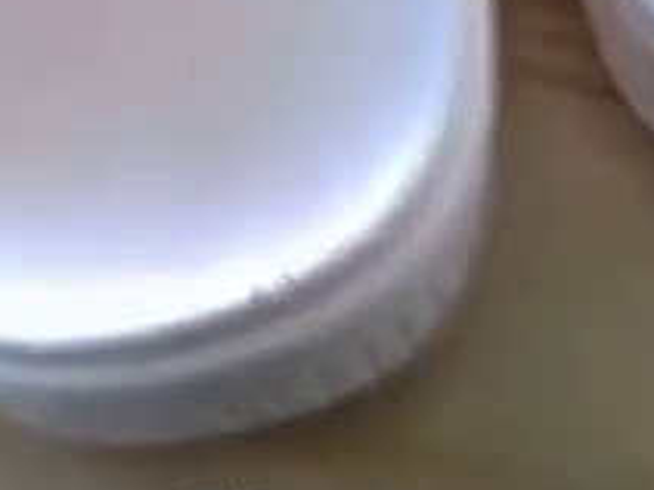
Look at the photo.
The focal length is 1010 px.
From the camera's viewpoint, the farther of pixel x=556, y=20 and pixel x=255, y=476 is pixel x=556, y=20.
The camera sees pixel x=506, y=66 at a depth of 14 cm.
The estimated depth of pixel x=534, y=23 from the camera is 15 cm.
From pixel x=255, y=476 to pixel x=506, y=66 it is 6 cm.
In the real scene, pixel x=556, y=20 and pixel x=596, y=277 are separated by 4 cm, point to point.
